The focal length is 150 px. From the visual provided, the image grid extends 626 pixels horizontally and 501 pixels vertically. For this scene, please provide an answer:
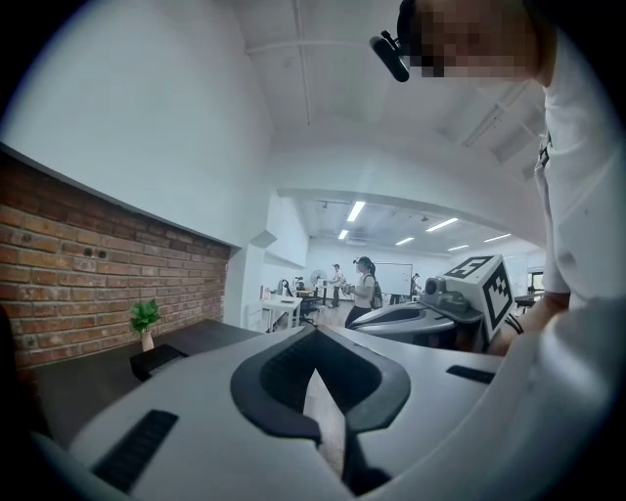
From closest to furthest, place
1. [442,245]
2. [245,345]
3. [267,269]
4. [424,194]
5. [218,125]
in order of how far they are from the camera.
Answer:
1. [245,345]
2. [218,125]
3. [424,194]
4. [267,269]
5. [442,245]

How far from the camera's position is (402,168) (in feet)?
5.023

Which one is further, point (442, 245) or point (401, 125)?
point (442, 245)

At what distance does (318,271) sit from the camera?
4.985 m

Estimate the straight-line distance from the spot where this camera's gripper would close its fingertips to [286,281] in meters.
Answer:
3.376

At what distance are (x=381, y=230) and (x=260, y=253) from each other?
14.044 ft

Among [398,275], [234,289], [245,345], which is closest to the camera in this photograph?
[245,345]

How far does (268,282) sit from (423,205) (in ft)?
9.117

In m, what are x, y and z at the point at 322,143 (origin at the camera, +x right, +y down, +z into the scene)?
(0.116, -1.359, 1.619)

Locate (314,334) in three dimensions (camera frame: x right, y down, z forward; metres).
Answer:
(0.001, 0.063, 0.102)

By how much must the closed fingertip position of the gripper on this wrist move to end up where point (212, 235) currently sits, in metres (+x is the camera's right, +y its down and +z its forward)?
(-0.738, -0.163, 0.836)

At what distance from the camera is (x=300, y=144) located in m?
1.635

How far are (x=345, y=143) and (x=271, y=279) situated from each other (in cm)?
264.6

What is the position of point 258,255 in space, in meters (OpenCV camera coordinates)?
(-0.628, 0.064, 1.636)

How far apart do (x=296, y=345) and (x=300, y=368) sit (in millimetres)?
19

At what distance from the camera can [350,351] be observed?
0.071m

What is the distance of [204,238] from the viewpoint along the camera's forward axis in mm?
1027

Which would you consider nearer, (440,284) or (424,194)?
(440,284)

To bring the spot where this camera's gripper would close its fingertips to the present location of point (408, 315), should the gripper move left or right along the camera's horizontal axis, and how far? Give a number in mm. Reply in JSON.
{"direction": "right", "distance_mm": 118}

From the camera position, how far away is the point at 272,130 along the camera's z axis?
1643 mm

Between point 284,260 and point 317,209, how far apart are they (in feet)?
6.027

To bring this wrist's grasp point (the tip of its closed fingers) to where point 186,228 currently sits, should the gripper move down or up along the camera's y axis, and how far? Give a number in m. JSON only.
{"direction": "up", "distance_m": 0.186}

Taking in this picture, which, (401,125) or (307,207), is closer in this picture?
(401,125)

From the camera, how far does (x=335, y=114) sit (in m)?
1.609

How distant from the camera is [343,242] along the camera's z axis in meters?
5.115

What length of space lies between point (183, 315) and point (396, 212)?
4600mm

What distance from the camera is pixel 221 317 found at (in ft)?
4.131
